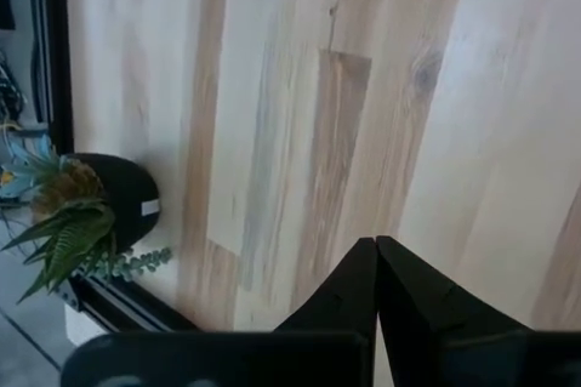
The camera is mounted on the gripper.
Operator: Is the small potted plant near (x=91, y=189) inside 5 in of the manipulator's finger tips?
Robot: No.
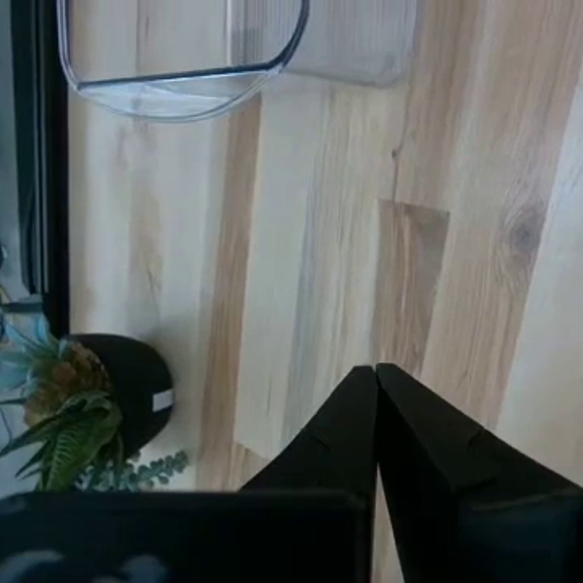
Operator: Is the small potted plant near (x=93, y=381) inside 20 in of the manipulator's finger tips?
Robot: Yes.
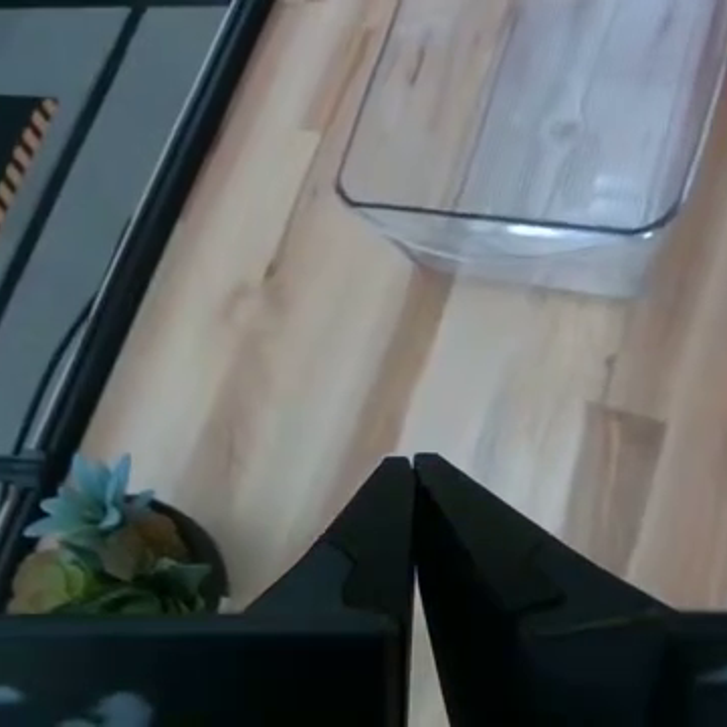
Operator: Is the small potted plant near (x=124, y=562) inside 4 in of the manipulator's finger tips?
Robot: No.
